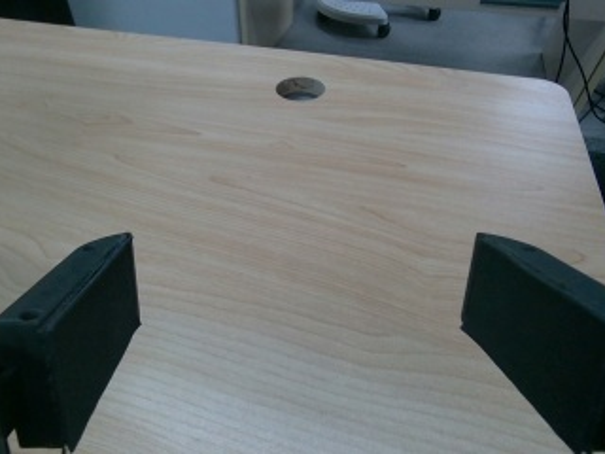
> Pixel (273, 248) — depth?
26.9 centimetres.
> If you stretched a string from pixel (273, 248) straight to pixel (225, 27), how long would it be?
149.3 centimetres.
> Depth difference? pixel (225, 27) vs. pixel (282, 244).
125.0 centimetres.
> Estimate depth: pixel (579, 256).
27.3 centimetres.
